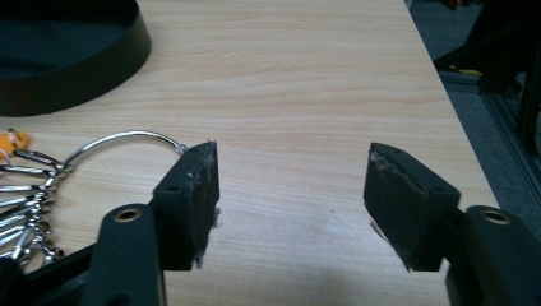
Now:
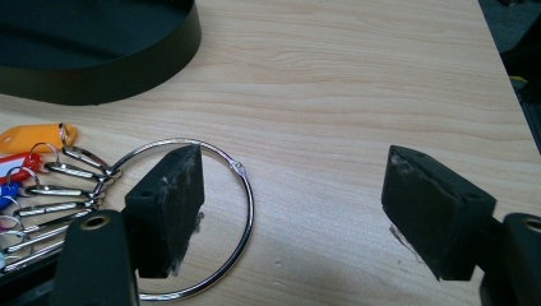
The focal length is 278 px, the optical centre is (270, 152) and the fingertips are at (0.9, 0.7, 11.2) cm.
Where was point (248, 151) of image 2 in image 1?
[193, 136]
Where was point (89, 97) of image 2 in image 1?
[42, 106]
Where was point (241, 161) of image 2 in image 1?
[187, 144]
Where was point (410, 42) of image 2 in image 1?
[342, 33]
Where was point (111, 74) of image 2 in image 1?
[61, 81]
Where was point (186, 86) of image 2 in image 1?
[137, 88]
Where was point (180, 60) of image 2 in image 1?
[130, 65]
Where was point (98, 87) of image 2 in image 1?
[50, 95]
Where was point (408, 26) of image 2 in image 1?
[341, 20]
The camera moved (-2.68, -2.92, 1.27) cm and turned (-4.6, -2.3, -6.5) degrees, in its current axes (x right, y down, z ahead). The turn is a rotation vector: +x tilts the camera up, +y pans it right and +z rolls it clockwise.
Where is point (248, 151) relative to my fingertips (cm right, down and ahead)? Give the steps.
In image 1: (193, 136)
Lens distortion: small
With the camera's turn undone = (193, 136) rotated by (4.6, 2.3, 6.5) degrees = (208, 106)
Disparity in y = 106 − 151 = -45 px
Pixels from centre = 106 − 152 = -46 px
Depth = (focal length × move down − pixels from centre × move ahead) / disparity = (278 × (-2.92) − (-46) × 1.27) / (-45) = (-811.76 − (-58.42)) / (-45) = -753.34 / (-45) = 16.7 cm
Right of the camera = (x − centre x) × depth / focal length = (248 − 270) × 16.7 / 278 = -1.3 cm
Down from the camera = (y − centre y) × depth / focal length = (151 − 152) × 16.7 / 278 = -0.1 cm
From the fingertips = (right, down, depth) − fingertips = (-1.3, -0.1, 16.7) − (0.9, 0.7, 11.2) = (-2.2, -0.8, 5.5) cm
Between the fingers? no
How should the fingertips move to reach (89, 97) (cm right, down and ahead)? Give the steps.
In image 1: (42, 106)
Lens distortion: small
With the camera's turn undone = (42, 106) rotated by (4.6, 2.3, 6.5) degrees = (64, 60)
Disparity in y = 60 − 97 = -37 px
Pixels from centre = 60 − 152 = -92 px
Depth = (focal length × move down − pixels from centre × move ahead) / disparity = (278 × (-2.92) − (-92) × 1.27) / (-37) = (-811.76 − (-116.84)) / (-37) = -694.92 / (-37) = 18.8 cm
Right of the camera = (x − centre x) × depth / focal length = (89 − 270) × 18.8 / 278 = -12.2 cm
Down from the camera = (y − centre y) × depth / focal length = (97 − 152) × 18.8 / 278 = -3.7 cm
From the fingertips = (right, down, depth) − fingertips = (-12.2, -3.7, 18.8) − (0.9, 0.7, 11.2) = (-13.1, -4.4, 7.6) cm
Between the fingers? no
